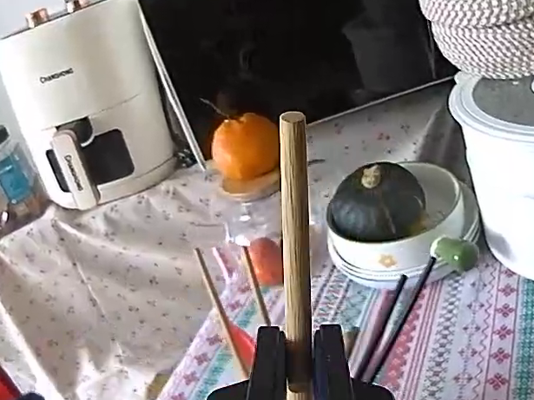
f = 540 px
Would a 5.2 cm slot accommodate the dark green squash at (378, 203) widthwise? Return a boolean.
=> false
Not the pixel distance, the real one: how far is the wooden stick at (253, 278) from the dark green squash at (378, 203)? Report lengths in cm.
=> approximately 18.2 cm
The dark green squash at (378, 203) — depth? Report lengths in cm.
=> approximately 54.1 cm
